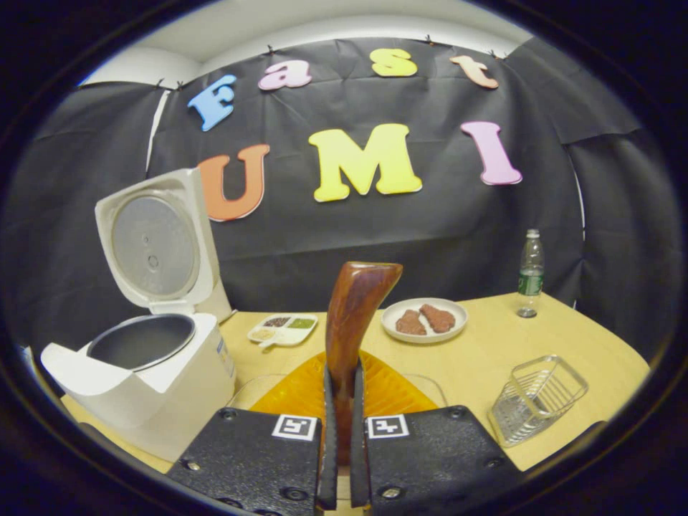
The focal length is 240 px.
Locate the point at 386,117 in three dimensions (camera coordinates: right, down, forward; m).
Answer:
(0.153, -0.567, 0.663)

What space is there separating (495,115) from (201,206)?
1.009 metres

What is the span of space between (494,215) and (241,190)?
86.3 centimetres

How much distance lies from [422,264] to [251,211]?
594 millimetres

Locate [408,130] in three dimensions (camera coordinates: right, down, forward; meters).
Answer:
(0.226, -0.504, 0.661)

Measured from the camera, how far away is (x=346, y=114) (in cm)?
67.7

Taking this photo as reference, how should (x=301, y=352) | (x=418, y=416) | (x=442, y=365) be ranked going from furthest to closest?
(x=301, y=352)
(x=442, y=365)
(x=418, y=416)

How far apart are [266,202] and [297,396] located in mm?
729

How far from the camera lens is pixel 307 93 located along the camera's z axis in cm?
66.1

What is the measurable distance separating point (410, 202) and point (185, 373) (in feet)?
2.377

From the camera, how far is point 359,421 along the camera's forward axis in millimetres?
66

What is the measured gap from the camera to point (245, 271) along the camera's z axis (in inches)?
28.98

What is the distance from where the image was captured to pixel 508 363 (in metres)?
0.279

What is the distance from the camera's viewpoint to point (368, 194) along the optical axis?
0.704 m

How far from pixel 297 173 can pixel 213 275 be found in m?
0.531

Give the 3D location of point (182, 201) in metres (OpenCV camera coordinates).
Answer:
(-0.236, -0.096, 0.267)

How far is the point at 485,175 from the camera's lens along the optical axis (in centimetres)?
62.9

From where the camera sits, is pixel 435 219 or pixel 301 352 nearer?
pixel 301 352

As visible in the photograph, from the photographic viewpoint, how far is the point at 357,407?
0.252 ft

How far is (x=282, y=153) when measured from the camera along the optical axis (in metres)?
0.690

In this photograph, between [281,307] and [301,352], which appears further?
[281,307]

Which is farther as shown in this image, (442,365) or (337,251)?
(337,251)

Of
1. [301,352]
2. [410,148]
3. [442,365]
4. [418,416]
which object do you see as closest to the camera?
[418,416]
